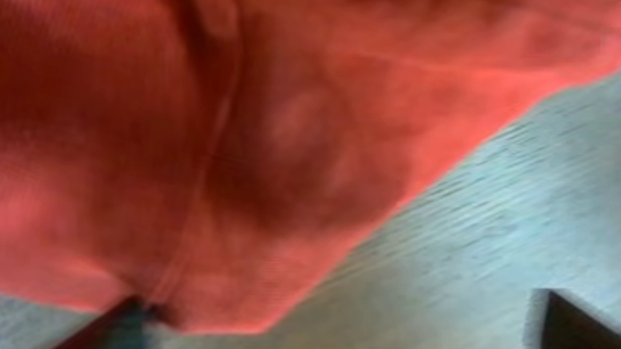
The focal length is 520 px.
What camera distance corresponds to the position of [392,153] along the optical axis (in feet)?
0.393

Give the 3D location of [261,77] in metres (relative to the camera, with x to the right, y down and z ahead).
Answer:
(-0.009, -0.019, 0.102)

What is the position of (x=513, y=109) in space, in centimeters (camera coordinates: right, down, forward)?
(5.2, -1.7, 12.7)

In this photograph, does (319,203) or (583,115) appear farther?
(583,115)

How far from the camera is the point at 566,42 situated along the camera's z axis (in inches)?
4.50

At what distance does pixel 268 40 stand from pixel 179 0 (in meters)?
0.017

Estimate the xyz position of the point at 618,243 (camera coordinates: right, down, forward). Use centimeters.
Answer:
(11.9, 2.6, 19.2)

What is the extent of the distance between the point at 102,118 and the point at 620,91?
0.137 m

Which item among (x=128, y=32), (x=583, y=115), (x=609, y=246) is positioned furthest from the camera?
(x=609, y=246)

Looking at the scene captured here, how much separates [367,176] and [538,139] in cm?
5.9

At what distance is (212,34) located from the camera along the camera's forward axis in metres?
0.095

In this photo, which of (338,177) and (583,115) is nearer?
(338,177)

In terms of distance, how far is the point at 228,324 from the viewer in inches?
5.35

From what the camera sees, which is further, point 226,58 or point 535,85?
point 535,85

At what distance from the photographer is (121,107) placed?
100 millimetres

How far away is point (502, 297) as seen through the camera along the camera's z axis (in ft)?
0.617

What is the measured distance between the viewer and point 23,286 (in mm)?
114

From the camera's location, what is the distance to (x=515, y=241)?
170mm

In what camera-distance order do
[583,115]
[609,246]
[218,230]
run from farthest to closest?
[609,246], [583,115], [218,230]

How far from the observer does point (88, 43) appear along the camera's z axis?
3.63 inches

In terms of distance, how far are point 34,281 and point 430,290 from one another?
0.375ft

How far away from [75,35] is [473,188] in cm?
10.9

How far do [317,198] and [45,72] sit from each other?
59mm
